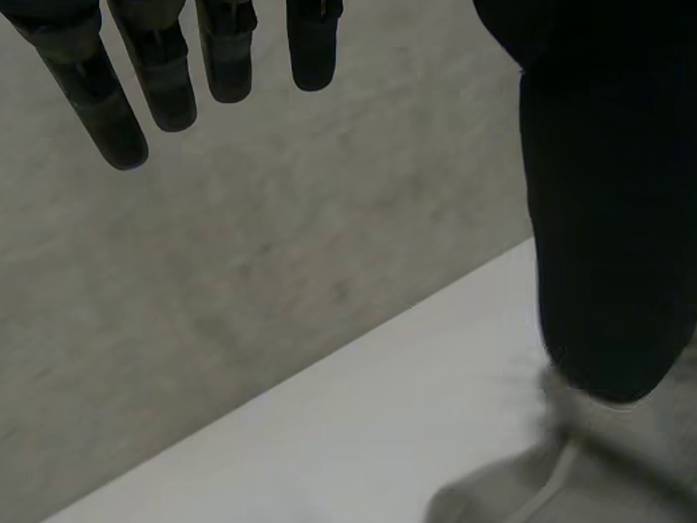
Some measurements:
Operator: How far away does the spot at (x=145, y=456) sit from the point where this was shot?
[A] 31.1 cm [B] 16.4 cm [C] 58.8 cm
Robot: [C]
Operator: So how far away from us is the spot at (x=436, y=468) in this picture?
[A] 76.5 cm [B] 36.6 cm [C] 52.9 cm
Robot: [B]
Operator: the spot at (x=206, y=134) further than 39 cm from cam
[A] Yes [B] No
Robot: [A]
